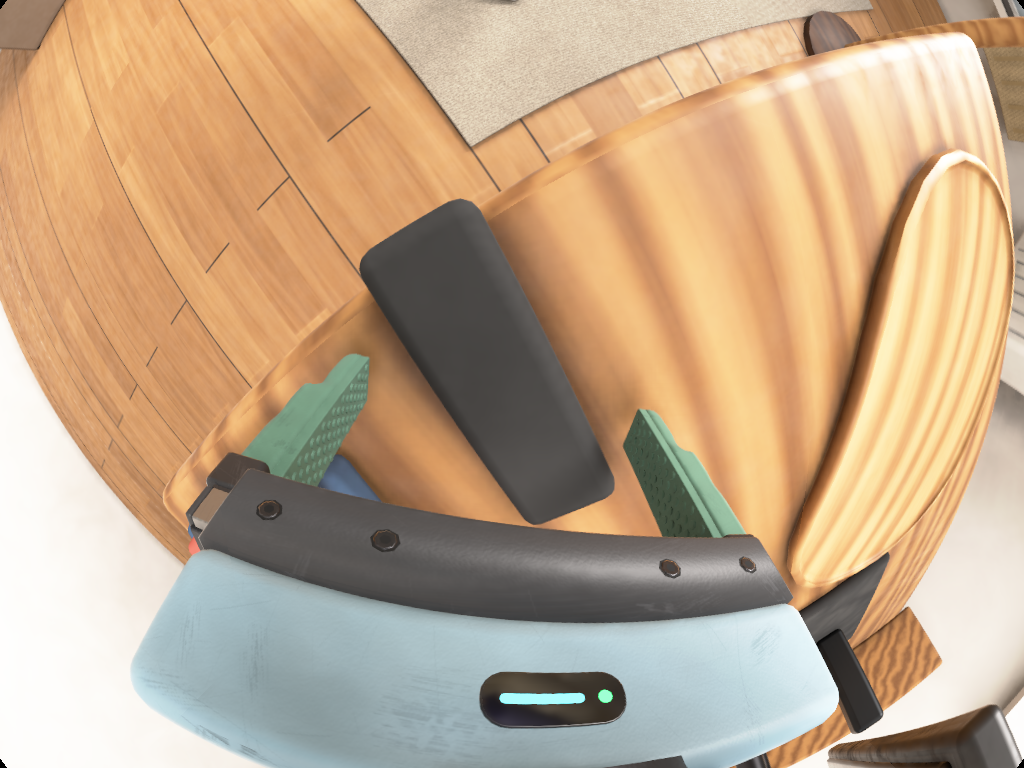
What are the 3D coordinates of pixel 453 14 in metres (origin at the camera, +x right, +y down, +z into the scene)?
(-0.132, -0.836, 0.570)

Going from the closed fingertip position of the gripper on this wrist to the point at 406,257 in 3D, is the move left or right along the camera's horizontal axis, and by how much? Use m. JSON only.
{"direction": "left", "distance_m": 0.033}

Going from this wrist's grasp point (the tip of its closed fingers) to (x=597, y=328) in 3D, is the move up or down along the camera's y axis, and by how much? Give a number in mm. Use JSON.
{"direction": "up", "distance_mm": 31}

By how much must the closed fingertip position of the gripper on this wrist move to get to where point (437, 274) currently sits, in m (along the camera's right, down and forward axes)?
(-0.022, -0.046, -0.027)

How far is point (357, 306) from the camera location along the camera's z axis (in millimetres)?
151

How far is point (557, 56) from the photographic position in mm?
629

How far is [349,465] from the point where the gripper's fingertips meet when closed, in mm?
86

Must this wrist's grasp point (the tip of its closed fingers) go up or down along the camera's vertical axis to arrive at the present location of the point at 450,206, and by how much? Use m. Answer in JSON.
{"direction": "up", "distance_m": 0.068}

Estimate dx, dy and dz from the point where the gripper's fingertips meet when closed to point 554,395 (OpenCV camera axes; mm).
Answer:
(20, -4, -5)

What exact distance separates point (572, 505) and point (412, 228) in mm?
138

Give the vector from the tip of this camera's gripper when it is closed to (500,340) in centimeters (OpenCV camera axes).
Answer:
(-0.1, -2.4, -1.6)

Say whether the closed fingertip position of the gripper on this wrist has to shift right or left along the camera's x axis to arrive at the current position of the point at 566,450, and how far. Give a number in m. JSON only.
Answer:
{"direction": "right", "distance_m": 0.026}

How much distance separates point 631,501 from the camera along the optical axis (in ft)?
0.65

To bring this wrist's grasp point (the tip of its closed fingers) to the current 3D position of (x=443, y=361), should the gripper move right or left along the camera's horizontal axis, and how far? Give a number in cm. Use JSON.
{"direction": "left", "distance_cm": 2.2}

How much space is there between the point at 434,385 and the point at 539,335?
0.146 ft

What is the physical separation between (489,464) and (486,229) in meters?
0.10

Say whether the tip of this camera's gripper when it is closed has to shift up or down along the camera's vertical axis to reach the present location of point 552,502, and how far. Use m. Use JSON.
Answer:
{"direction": "down", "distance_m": 0.047}

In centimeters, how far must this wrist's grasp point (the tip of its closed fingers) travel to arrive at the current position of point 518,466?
3.0

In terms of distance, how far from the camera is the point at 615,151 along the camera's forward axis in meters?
0.12

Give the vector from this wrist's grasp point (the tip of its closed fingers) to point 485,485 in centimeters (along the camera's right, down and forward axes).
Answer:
(-1.0, 4.3, 3.7)
